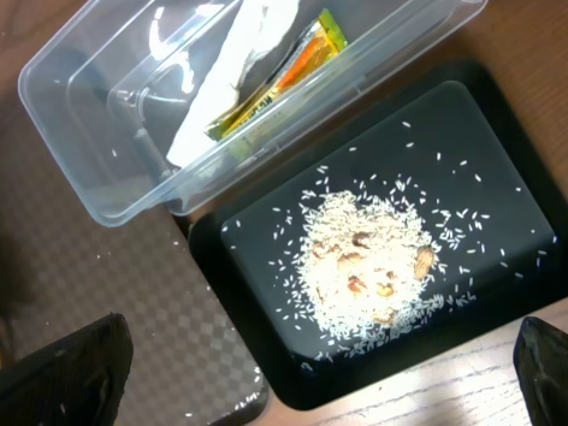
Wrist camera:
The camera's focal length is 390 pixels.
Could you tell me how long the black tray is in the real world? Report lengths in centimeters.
28.3
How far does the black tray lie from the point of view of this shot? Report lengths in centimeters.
30.6
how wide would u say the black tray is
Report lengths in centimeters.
19.8
